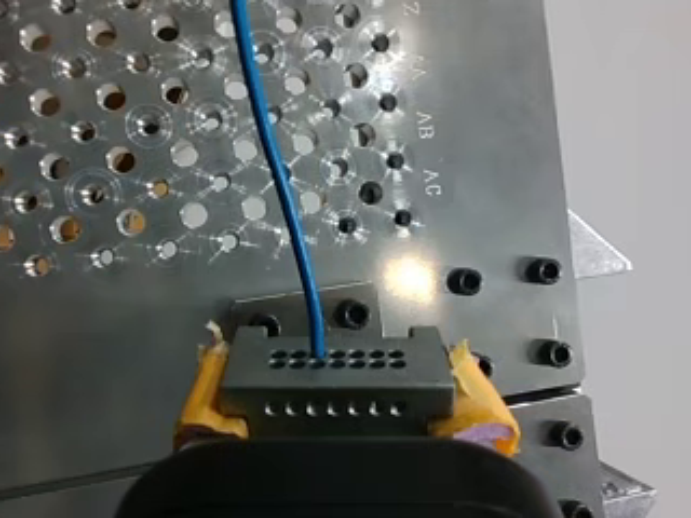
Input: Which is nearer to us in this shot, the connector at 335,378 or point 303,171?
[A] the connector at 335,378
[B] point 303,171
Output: A
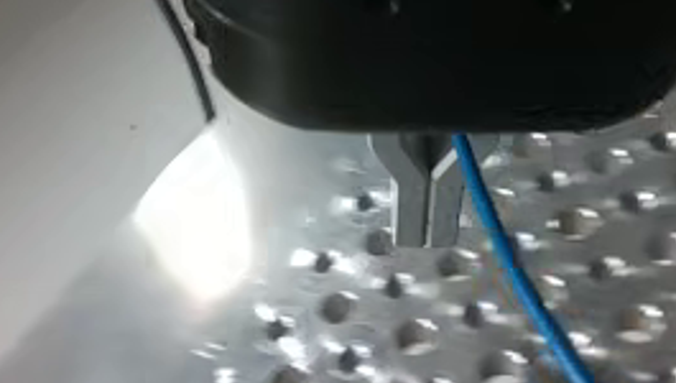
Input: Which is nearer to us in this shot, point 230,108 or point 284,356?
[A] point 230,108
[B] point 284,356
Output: B
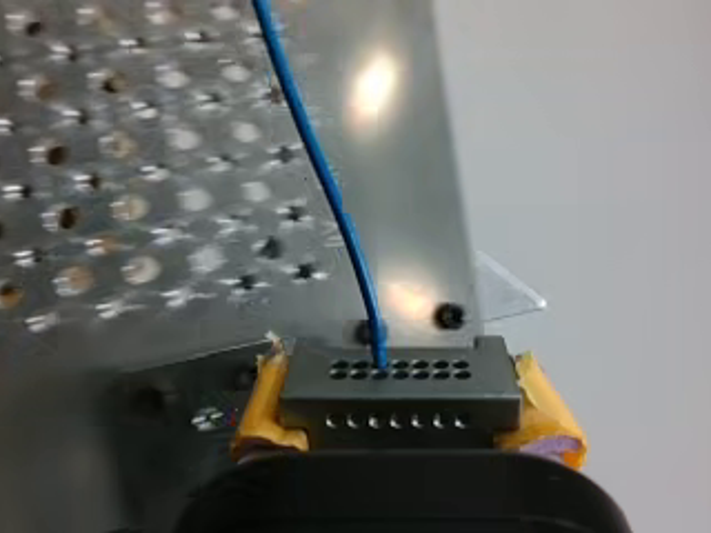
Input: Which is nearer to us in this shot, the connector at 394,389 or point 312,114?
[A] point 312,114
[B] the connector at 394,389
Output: B
